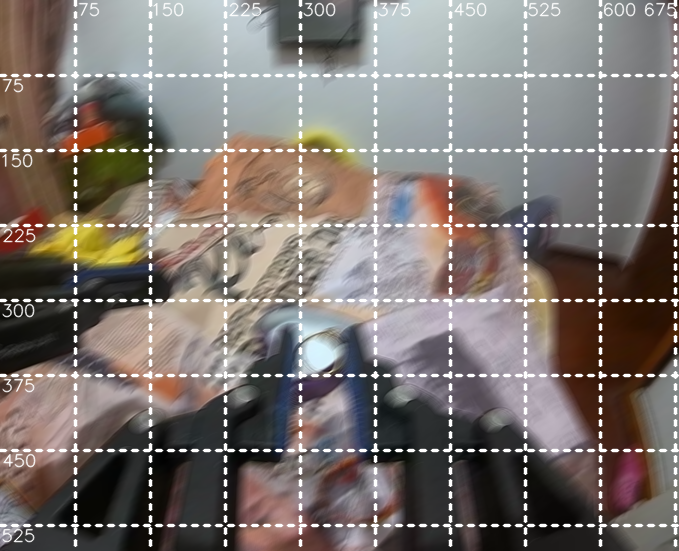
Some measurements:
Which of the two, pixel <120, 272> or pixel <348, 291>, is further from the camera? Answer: Pixel <348, 291> is further.
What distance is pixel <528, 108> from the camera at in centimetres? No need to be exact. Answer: Pixel <528, 108> sits about 113 cm away.
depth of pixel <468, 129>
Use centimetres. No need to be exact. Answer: Close to 127 cm.
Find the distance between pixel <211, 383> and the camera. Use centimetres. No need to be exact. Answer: The camera is 27 cm from pixel <211, 383>.
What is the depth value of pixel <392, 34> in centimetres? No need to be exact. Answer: The camera is 106 cm from pixel <392, 34>.
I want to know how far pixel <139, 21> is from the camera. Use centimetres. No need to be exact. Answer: 103 cm, roughly.
